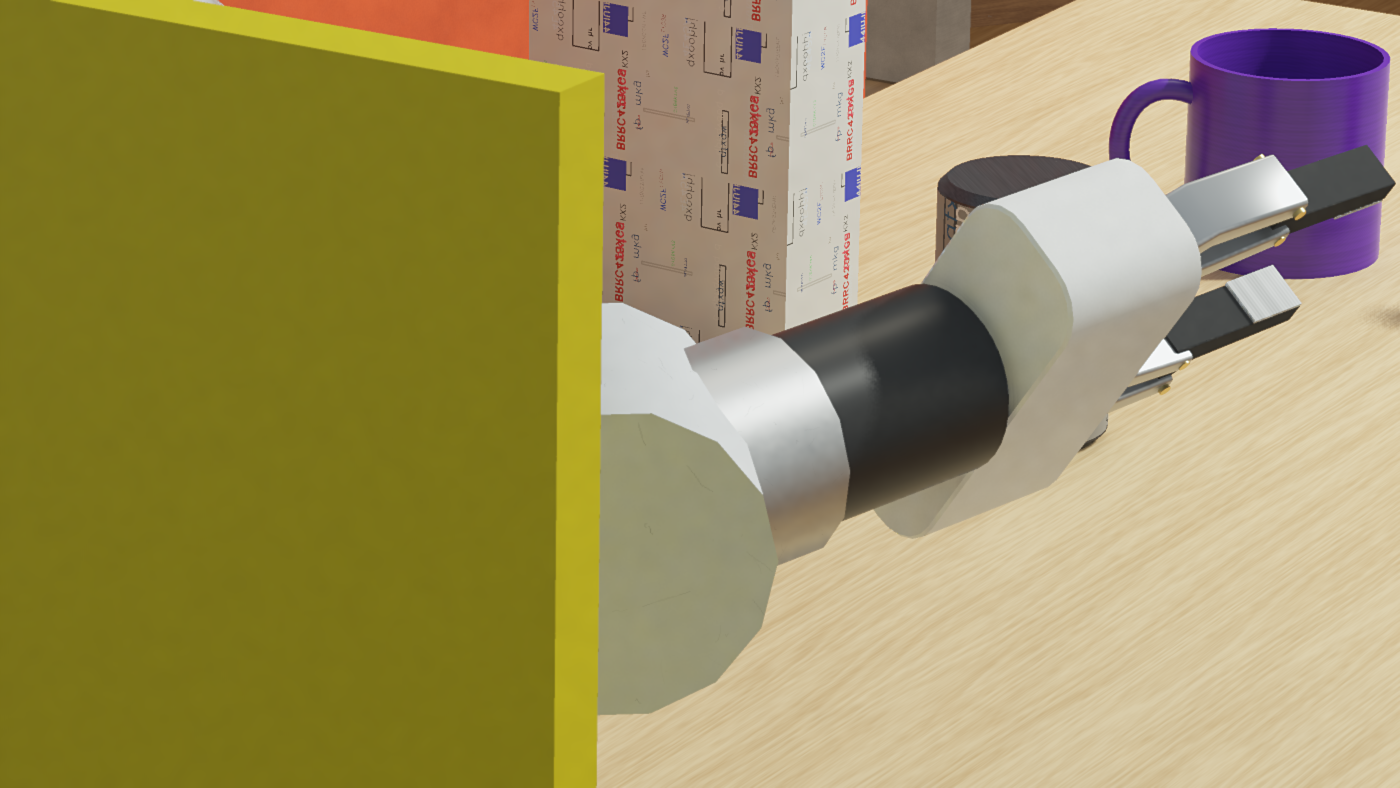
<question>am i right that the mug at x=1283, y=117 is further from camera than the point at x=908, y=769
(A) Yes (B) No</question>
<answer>A</answer>
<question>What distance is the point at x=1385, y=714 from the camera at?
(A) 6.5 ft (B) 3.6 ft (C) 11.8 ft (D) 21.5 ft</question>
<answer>A</answer>
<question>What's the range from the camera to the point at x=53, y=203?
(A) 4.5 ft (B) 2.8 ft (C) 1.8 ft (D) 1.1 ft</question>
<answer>A</answer>
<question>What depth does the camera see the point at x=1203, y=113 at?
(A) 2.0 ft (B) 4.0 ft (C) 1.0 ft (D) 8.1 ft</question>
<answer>D</answer>
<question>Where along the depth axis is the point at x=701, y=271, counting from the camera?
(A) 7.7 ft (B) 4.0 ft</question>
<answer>A</answer>
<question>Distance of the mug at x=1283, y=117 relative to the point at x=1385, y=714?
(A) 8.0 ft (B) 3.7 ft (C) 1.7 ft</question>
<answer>C</answer>
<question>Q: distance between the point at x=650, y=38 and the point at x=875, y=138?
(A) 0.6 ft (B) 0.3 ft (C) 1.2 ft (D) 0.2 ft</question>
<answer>C</answer>
